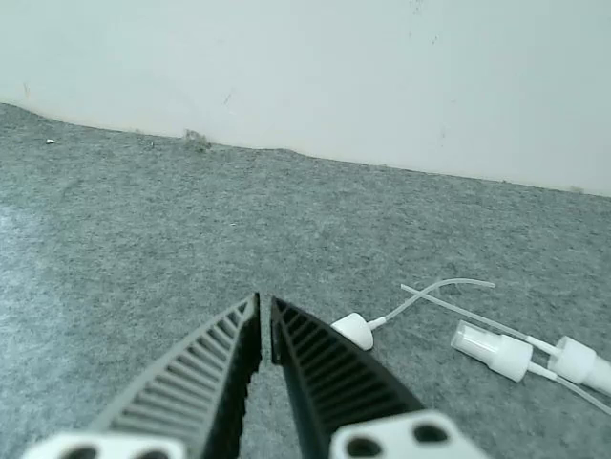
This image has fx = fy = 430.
camera depth of the plain pale wall at 316,66: 48.7 cm
nearer item, the spot at pixel 535,37 vs the spot at pixel 151,41: the spot at pixel 535,37
line length the plain pale wall at 316,66 to the spot at pixel 535,37: 22.1 cm
the spot at pixel 378,32 range from camera: 45.0 cm
